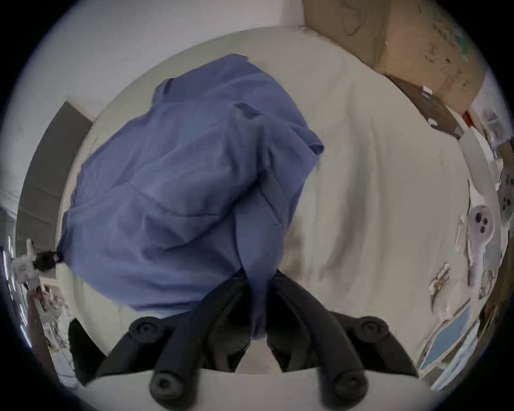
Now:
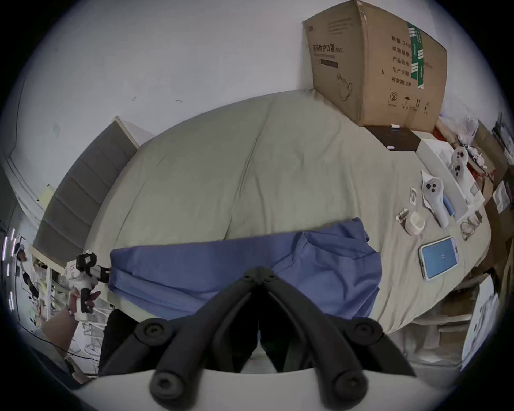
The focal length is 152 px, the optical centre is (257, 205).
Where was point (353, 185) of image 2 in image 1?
[376, 207]
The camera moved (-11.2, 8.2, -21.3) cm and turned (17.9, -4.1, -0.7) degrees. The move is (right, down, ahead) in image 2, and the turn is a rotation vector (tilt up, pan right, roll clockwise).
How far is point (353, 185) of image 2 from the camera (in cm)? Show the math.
Match in image 1: (376, 207)
Lens distortion: too large to triangulate
Depth by eye ≈ 30.5 cm
